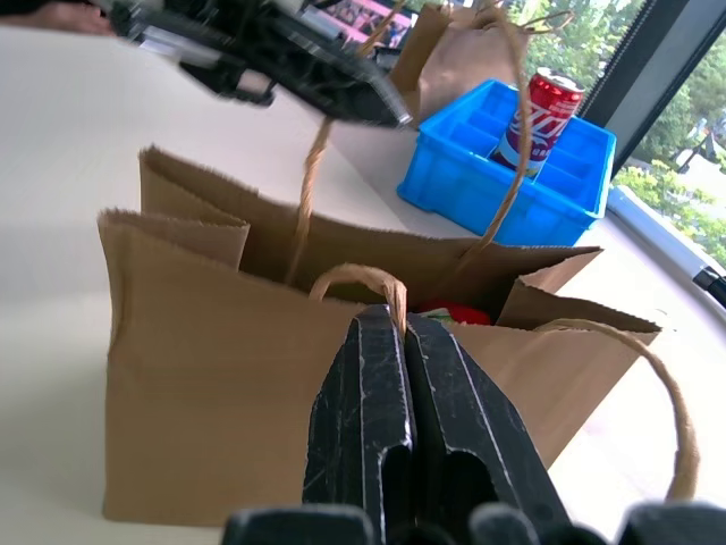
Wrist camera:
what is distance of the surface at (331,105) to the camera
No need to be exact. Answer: Looks like 7 inches.
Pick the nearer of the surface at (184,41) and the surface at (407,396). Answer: Going with the surface at (407,396).
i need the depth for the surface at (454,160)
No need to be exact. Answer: I'd say 19 inches.
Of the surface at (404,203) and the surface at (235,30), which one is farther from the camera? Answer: The surface at (404,203) sits farther back.
